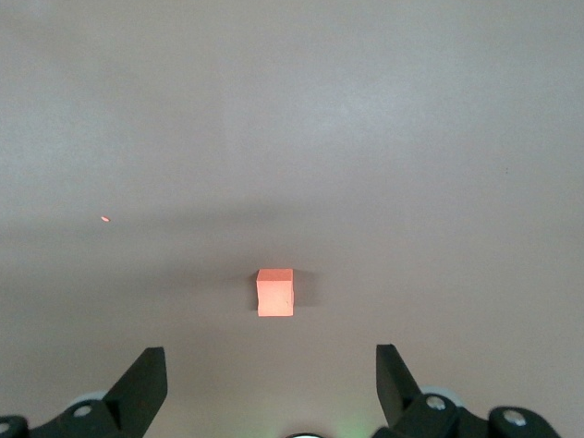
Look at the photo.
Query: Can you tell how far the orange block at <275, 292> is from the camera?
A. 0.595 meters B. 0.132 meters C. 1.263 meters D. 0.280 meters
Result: A
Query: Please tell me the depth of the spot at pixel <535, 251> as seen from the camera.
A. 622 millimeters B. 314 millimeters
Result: A
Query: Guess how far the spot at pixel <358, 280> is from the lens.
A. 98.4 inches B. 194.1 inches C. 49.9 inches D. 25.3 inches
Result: D
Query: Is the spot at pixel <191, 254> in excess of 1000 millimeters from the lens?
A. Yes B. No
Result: B
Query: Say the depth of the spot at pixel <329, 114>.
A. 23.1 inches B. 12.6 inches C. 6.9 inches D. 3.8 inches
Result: A
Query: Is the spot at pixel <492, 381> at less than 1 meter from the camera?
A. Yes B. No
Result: A
